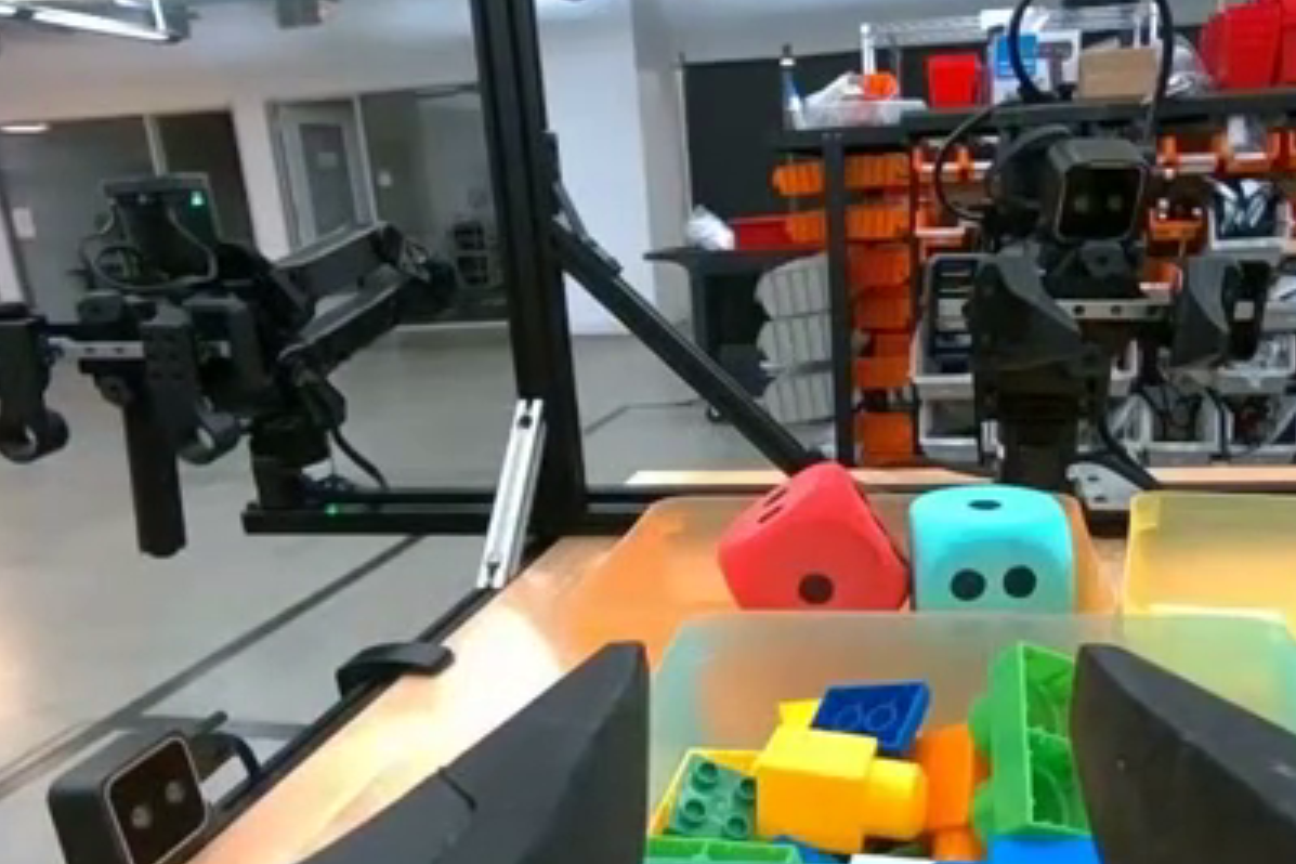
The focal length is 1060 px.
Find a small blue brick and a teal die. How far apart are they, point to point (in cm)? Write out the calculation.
Small blue brick: pixel (872, 709), depth ≈ 39.5 cm
Teal die: pixel (995, 557), depth ≈ 51.5 cm
Difference across the image ≈ 8.9 cm
Depth difference = 51.5 − 39.5 = 12.0 cm
Distance = √(difference across the image² + depth difference²) = √(8.9² + 12.0²) = 14.9 cm
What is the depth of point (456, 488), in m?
0.87
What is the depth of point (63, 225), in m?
5.11
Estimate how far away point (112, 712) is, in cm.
244.1
